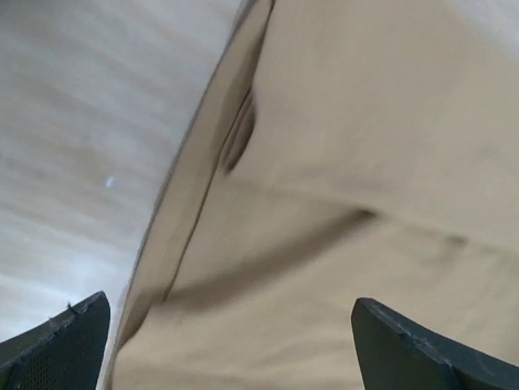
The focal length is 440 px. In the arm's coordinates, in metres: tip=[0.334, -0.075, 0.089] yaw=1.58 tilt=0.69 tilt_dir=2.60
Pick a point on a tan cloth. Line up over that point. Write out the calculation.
Tan cloth: at (391, 114)
Where the gripper would land: (173, 245)
Gap right in the image: about 0.128 m
Gap up in the image: about 0.064 m
Image right, in the arm's axes = (cos(yaw), sin(yaw)) = (cos(1.58), sin(1.58)) = (-0.009, 1.000)
Image up, in the arm's axes = (-sin(yaw), cos(yaw)) = (-1.000, -0.009)
Move = gap right * image right + gap up * image up = 0.128 * (-0.009, 1.000) + 0.064 * (-1.000, -0.009) = (-0.065, 0.127) m
Target = tip + move = (0.334, -0.075) + (-0.065, 0.127) = (0.269, 0.052) m
Length of the move = sqrt((-0.065)^2 + 0.127^2) = 0.143 m
Lined up before the move (within 0.02 m)? 0.143 >= 0.02, so no
